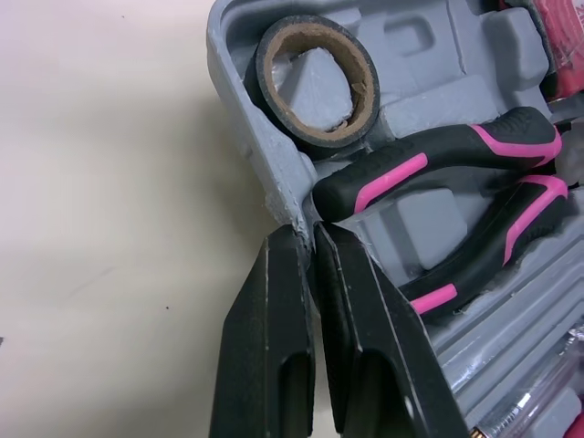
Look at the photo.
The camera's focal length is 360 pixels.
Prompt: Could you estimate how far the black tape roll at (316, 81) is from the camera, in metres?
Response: approximately 0.108 metres

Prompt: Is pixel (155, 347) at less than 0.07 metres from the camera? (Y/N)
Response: N

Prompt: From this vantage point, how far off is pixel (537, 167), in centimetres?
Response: approximately 14.0 centimetres

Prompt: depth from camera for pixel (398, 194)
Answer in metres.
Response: approximately 0.120 metres

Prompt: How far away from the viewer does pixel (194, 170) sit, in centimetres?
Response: approximately 12.0 centimetres

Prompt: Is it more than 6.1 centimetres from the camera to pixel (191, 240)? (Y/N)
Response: Y

